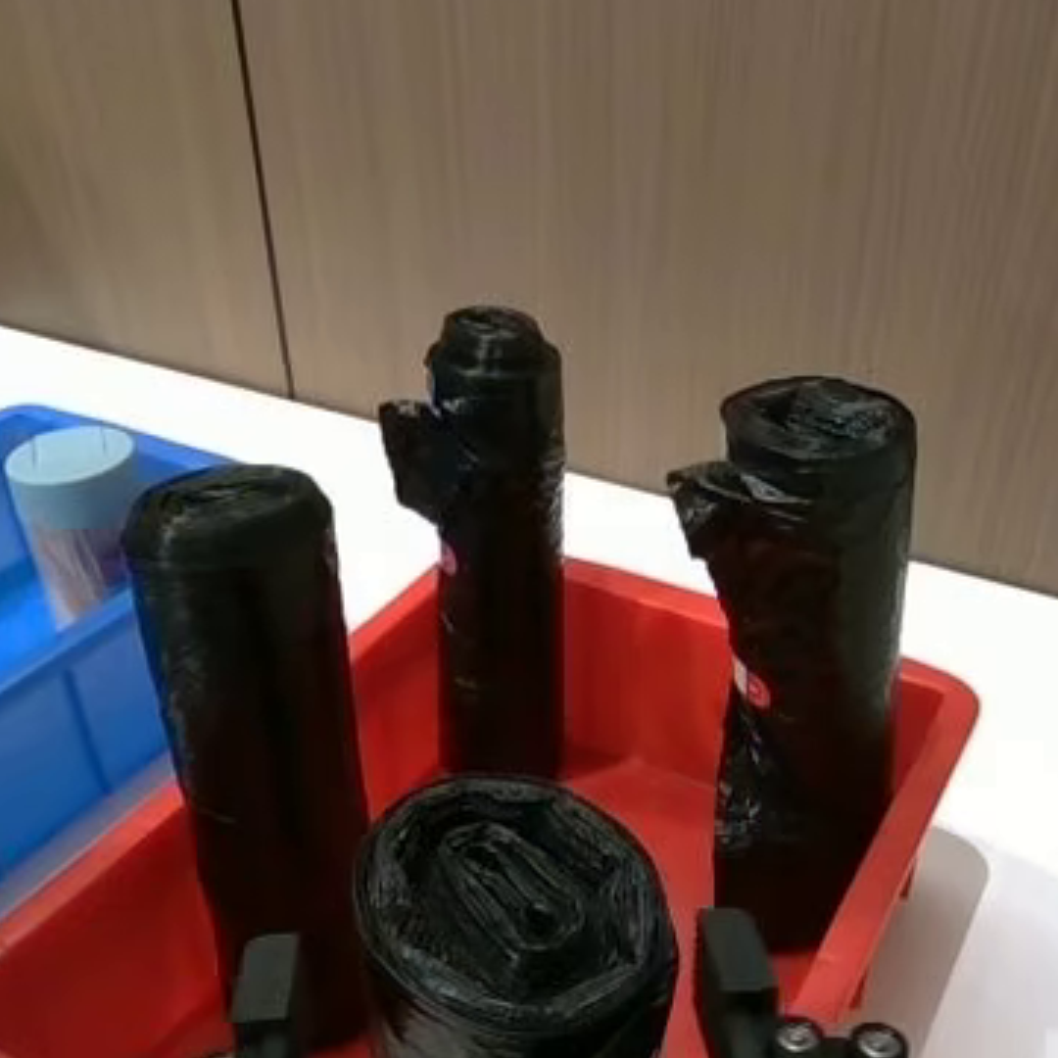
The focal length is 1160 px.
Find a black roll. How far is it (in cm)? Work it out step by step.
Location: (509, 906)
Opposite edges: (375, 996), (675, 980)
Span in the image = √((675 - 375)² + (996 - 980)²) = 300 px
Real span ≈ 3.8 cm
Distance = focal length · real span / span in the image = 1160 · 3.8 / 300 = 14.7 cm
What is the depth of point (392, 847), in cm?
16.2
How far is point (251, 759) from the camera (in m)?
0.260
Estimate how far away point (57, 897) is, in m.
0.279
